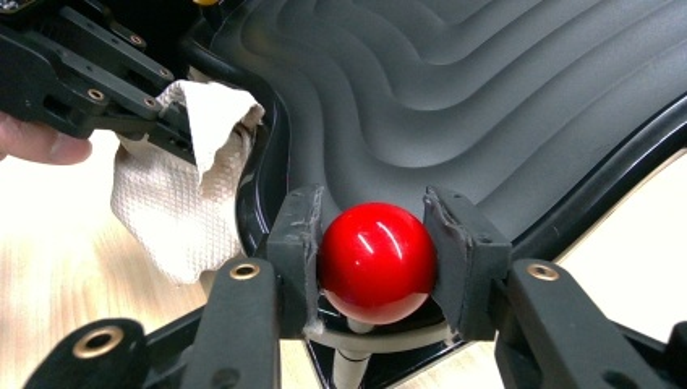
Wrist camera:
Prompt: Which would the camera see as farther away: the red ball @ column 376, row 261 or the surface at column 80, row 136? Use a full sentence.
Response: Of the red ball @ column 376, row 261 and the surface at column 80, row 136, the one sitting further away is the surface at column 80, row 136.

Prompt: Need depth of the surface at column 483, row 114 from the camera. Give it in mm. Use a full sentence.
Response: The surface at column 483, row 114 has a depth from the camera of 134 millimeters.

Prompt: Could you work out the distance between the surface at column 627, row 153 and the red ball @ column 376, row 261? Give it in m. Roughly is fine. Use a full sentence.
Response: The estimated distance from the red ball @ column 376, row 261 to the surface at column 627, row 153 is 0.08 meters.

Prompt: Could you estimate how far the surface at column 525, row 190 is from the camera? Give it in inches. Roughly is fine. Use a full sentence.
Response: The z-distance from the camera to the surface at column 525, row 190 is 4 inches.

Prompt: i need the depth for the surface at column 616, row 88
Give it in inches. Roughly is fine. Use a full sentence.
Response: The z-distance from the camera to the surface at column 616, row 88 is 5 inches.

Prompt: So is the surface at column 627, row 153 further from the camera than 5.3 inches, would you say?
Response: No.

